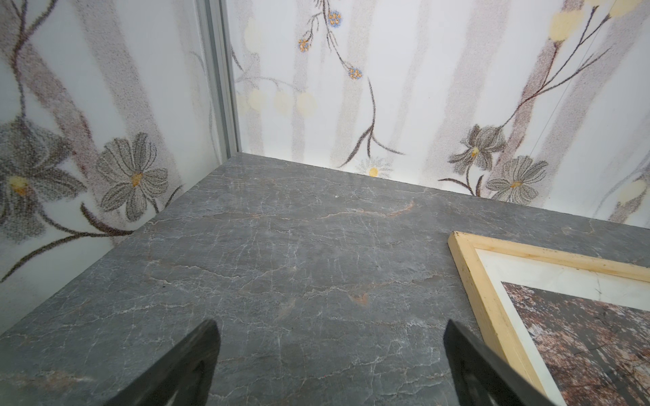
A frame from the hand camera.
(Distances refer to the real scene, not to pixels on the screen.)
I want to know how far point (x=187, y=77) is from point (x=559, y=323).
That's roughly 572 millimeters.

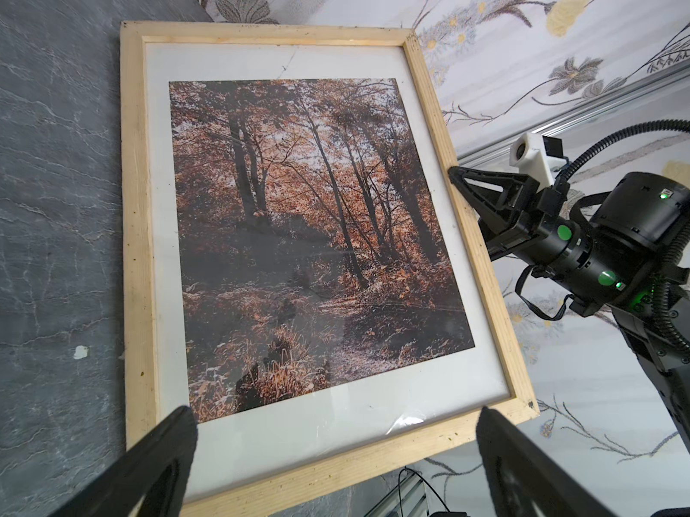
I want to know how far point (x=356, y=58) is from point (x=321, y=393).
That's roughly 348 millimeters.

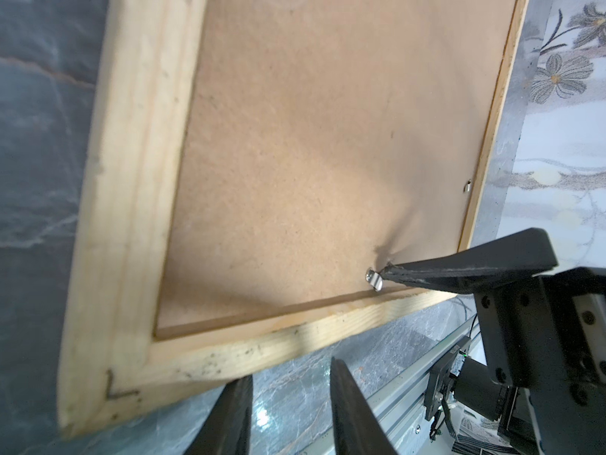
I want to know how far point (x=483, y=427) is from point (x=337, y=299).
That's roughly 458 millimeters.

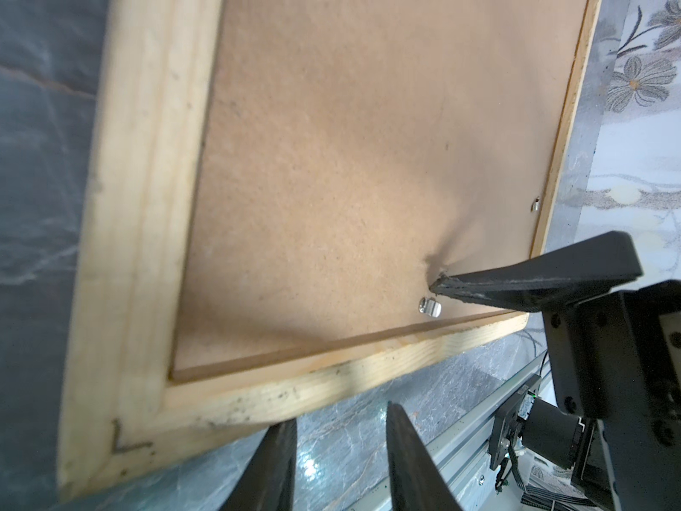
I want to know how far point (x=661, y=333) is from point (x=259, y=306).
That's roughly 165 millimeters.

